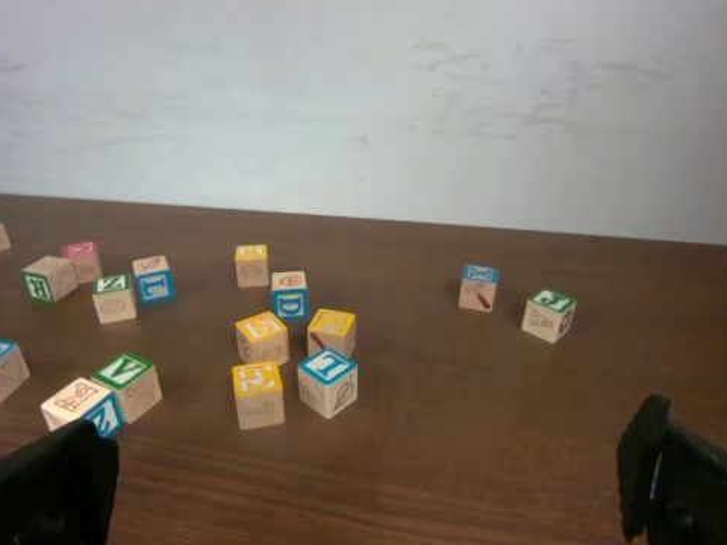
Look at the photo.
(1) Turning the picture a quarter turn counterclockwise, is the block near (258,383) then below or above the pale square-edged wooden cube near (129,376)?
(A) below
(B) above
Solution: B
(2) From the camera's view, which side of the pale square-edged wooden cube near (129,376) should I push, right or left, to slide it away from the block near (258,383)?
(A) right
(B) left
Solution: A
